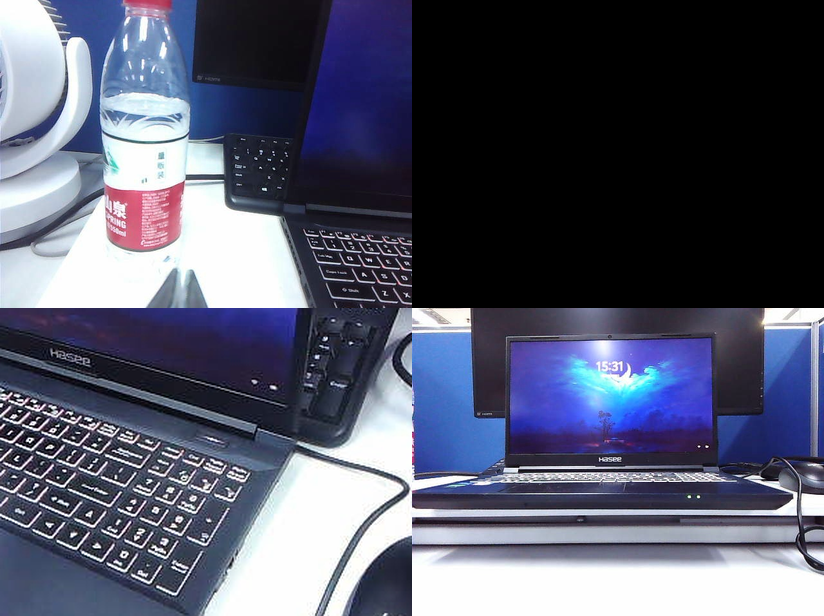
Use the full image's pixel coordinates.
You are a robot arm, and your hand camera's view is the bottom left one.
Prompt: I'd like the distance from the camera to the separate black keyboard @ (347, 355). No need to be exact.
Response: about 48cm

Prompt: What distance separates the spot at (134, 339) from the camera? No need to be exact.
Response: about 44cm

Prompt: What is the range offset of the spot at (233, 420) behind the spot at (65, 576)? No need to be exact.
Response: about 8cm

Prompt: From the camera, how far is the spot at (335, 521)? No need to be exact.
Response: about 41cm

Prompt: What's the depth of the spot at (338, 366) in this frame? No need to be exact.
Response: about 48cm

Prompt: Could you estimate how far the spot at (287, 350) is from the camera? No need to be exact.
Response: about 39cm

